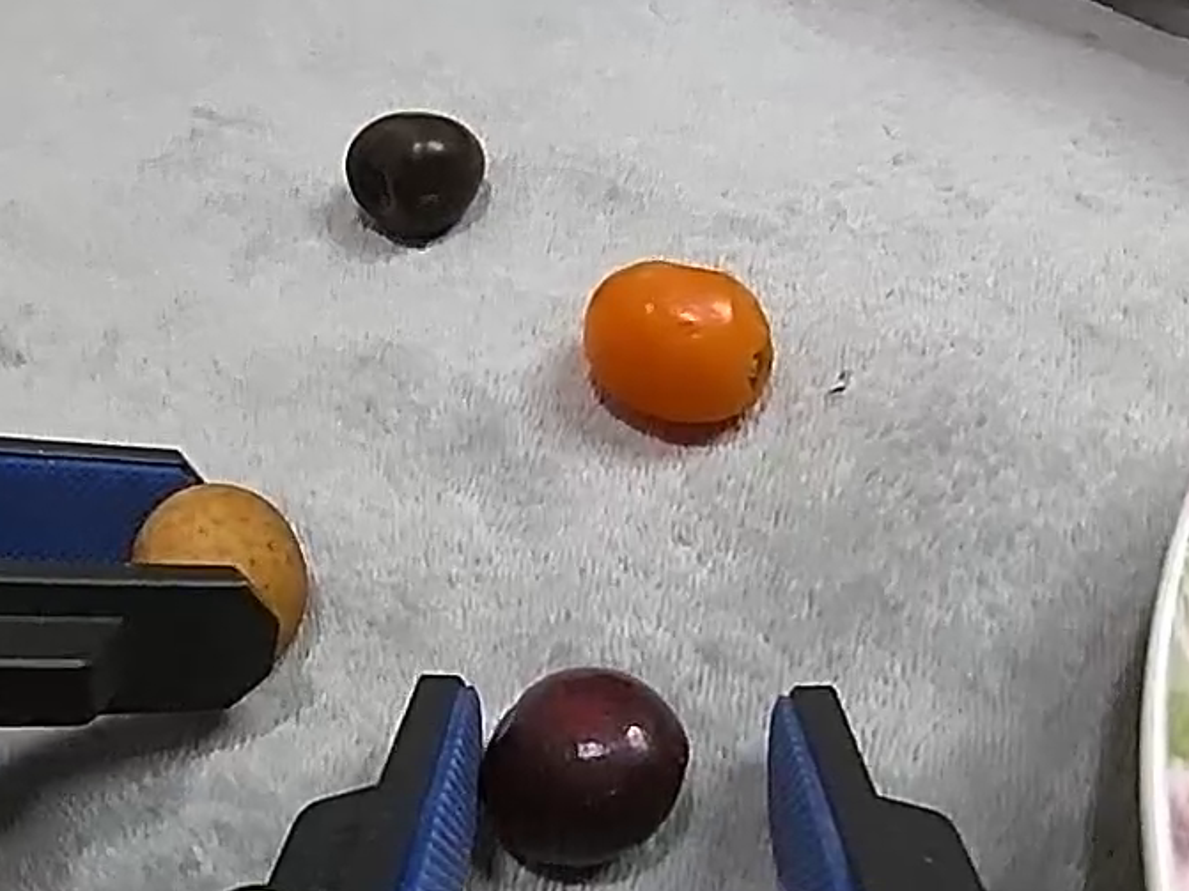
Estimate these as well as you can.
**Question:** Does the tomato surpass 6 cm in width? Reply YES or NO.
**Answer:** NO

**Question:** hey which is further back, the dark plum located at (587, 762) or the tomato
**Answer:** the tomato

